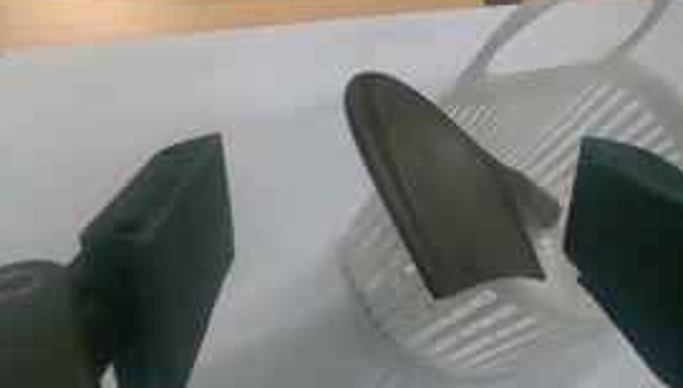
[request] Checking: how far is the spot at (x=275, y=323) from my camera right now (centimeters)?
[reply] 21.4 cm
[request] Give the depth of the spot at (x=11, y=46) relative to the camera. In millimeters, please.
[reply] 263 mm
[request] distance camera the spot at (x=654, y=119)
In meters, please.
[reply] 0.230 m
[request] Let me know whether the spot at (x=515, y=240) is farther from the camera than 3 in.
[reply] yep
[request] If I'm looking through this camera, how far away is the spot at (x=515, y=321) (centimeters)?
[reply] 16.6 cm
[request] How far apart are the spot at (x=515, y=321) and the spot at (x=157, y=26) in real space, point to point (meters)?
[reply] 0.238 m
